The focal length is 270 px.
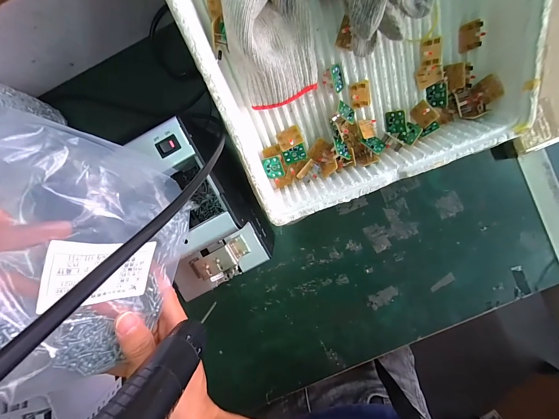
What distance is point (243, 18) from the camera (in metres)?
0.24

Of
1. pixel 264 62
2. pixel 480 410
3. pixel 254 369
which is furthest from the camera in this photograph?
pixel 480 410

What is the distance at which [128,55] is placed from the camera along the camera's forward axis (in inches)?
16.35

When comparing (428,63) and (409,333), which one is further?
(409,333)

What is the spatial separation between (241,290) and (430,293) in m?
0.29

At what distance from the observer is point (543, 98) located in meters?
0.36

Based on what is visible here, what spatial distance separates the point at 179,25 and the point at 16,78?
0.925 ft

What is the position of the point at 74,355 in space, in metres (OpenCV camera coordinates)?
(-0.161, 0.115, 0.216)

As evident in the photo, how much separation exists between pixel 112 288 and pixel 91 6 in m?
0.31

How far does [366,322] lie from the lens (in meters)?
0.42

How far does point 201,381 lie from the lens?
238mm

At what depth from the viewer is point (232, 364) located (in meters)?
0.43

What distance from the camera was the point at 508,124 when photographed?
0.32m

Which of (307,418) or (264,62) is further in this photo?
(307,418)

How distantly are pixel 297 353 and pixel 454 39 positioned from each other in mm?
477

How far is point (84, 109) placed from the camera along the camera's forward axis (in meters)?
0.43

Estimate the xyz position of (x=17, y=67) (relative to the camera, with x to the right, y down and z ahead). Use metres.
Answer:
(-0.324, -0.176, 0.339)

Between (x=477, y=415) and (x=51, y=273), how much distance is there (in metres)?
1.72

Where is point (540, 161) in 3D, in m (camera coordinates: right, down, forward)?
(0.355, -0.065, 0.373)

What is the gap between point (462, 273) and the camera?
40.8 centimetres

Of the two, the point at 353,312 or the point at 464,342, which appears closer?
the point at 353,312

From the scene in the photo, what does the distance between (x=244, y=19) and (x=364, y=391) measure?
53.6 cm

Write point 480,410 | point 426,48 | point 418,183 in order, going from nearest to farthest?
point 426,48 < point 418,183 < point 480,410
